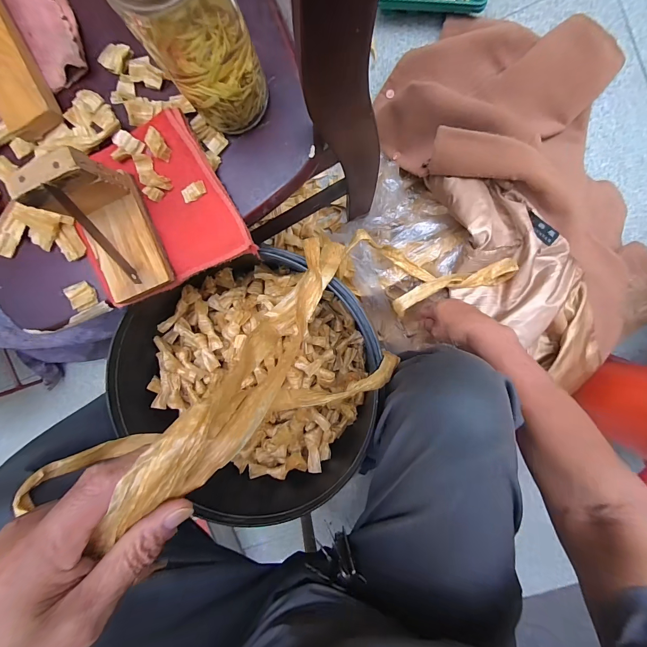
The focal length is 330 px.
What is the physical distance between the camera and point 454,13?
658 millimetres

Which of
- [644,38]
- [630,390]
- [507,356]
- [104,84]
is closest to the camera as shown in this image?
[104,84]

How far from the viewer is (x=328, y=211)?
0.73m

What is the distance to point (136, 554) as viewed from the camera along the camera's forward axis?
0.18 meters

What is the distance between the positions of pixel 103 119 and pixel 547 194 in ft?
1.95

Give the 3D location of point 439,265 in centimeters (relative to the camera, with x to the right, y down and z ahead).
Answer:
(20.4, -10.1, 58.1)

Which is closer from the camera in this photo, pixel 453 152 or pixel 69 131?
pixel 69 131

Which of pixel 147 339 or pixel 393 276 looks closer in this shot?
pixel 147 339

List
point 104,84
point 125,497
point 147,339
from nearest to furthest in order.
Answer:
1. point 125,497
2. point 104,84
3. point 147,339

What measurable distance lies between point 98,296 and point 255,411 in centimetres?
23.7

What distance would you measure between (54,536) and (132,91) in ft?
1.21

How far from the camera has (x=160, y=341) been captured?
0.45m

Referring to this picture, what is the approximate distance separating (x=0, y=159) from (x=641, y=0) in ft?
3.65

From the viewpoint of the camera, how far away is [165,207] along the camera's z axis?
323mm

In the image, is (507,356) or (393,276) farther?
(393,276)

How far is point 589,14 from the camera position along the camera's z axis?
2.162 feet

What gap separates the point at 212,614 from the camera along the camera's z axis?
37.1 centimetres

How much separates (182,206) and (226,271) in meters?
0.14

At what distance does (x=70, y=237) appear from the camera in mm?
334

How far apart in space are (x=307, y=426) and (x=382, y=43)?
79.3 cm

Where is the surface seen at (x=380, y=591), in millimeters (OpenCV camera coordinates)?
(60, 282, 348)

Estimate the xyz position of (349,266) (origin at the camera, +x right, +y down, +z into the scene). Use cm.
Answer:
(4.2, -9.2, 53.2)

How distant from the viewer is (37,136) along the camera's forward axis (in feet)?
1.07
